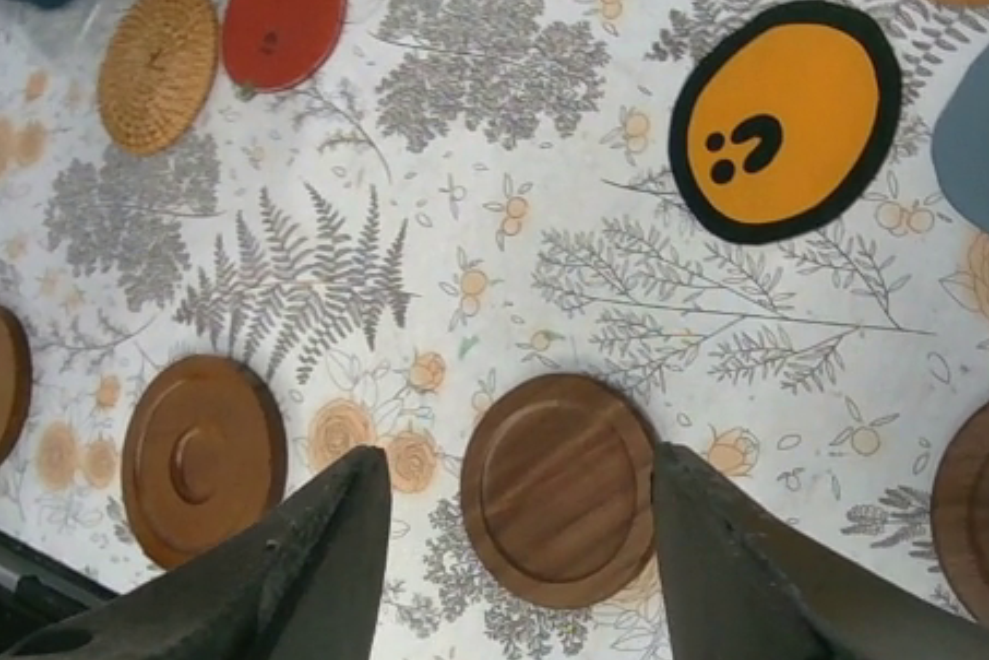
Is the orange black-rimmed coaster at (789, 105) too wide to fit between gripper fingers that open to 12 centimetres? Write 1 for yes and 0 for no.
0

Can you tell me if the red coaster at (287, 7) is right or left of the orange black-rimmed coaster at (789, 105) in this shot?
left

